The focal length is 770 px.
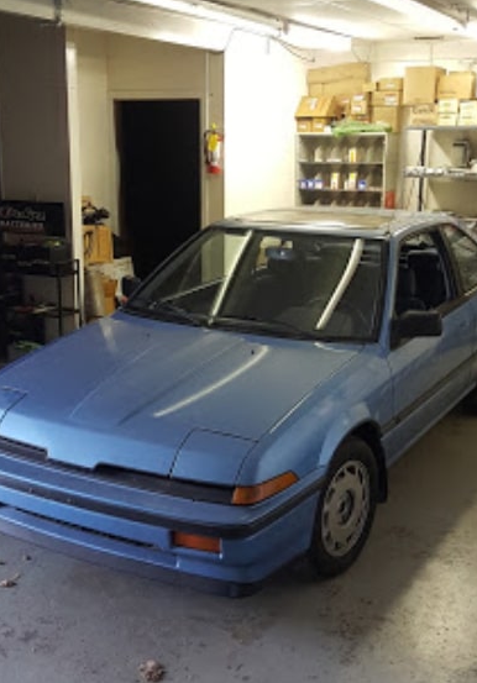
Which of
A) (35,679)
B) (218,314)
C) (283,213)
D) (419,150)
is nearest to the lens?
(35,679)

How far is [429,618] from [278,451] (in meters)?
0.75

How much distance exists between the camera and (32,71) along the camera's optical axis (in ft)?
6.45

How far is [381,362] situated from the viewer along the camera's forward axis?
261 centimetres

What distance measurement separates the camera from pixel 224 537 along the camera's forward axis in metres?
1.95

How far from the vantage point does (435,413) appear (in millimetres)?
3137

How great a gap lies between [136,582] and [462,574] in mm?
1085

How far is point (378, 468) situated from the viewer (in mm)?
2608

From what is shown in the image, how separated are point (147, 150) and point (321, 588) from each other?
4.86 feet

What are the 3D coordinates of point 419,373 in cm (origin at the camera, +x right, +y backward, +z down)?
(68, -288, 12)

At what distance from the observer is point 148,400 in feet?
7.43

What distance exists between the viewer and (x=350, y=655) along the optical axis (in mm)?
2121

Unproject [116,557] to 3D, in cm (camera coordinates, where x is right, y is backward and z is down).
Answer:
(-33, -207, 59)

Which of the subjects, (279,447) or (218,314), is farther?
(218,314)

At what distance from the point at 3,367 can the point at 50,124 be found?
106 cm

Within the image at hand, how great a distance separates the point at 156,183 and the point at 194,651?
4.31ft

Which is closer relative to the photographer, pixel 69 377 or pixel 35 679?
pixel 35 679

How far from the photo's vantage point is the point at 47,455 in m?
2.12

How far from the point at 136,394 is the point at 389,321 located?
0.97 m

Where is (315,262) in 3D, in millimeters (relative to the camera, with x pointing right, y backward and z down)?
(290, -2889, -297)

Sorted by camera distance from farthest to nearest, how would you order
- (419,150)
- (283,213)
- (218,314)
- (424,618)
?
(419,150) > (283,213) > (218,314) > (424,618)

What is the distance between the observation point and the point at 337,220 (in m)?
3.21
